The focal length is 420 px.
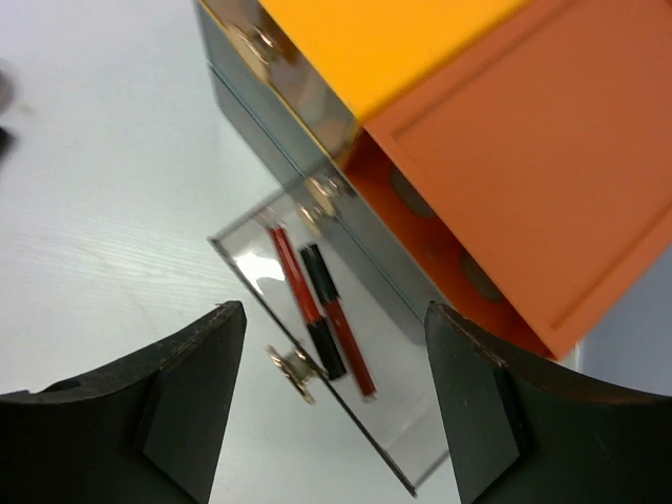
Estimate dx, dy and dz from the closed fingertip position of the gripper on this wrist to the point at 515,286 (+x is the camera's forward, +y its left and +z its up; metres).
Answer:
(0.067, -0.096, 0.002)

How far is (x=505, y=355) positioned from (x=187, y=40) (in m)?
0.488

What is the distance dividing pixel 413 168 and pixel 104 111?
36.4 cm

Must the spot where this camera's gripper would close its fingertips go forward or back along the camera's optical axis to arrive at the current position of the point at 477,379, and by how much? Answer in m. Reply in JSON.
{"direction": "back", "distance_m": 0.057}

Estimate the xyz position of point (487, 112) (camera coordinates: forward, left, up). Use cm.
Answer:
(23.2, -8.8, 7.7)

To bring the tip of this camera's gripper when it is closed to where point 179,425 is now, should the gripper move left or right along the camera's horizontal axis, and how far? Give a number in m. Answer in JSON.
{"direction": "left", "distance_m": 0.033}

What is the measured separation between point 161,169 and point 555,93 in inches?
14.21

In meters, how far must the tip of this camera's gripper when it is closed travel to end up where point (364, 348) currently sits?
0.293

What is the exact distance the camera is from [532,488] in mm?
69

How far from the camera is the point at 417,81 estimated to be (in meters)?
0.228

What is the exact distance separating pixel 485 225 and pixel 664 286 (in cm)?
34.0

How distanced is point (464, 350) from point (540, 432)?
37mm

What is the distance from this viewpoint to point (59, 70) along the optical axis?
1.399 feet

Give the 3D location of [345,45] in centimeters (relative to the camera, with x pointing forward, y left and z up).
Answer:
(22.4, -0.8, 11.2)

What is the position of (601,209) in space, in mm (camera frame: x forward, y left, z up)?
(233, -153, 23)

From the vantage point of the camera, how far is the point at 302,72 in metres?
0.235

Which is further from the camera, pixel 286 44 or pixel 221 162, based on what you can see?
pixel 221 162

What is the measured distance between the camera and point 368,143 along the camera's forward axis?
0.256 metres

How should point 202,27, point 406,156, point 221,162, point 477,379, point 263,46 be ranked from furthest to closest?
1. point 221,162
2. point 202,27
3. point 263,46
4. point 406,156
5. point 477,379

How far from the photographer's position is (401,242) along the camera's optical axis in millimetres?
284

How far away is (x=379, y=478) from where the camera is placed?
0.410m

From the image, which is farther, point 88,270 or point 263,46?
point 88,270

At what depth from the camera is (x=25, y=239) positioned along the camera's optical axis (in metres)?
0.394

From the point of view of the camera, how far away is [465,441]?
101 mm

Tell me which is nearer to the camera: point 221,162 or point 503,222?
point 503,222

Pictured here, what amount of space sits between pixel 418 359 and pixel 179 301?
253mm

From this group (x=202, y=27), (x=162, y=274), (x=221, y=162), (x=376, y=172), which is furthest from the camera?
(x=221, y=162)
